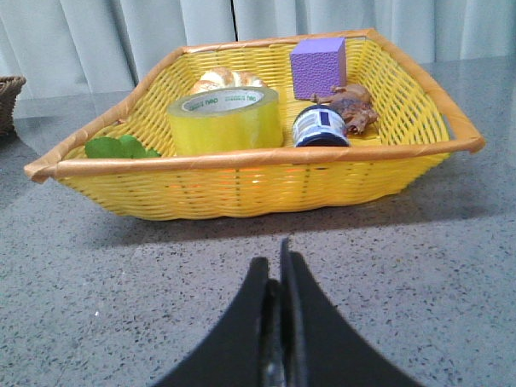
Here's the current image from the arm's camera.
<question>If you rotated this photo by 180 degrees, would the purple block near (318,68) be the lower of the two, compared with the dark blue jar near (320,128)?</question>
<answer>yes</answer>
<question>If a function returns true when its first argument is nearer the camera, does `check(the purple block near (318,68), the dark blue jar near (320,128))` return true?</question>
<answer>no</answer>
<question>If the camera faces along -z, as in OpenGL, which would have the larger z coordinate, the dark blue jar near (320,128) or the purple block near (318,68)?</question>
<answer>the dark blue jar</answer>
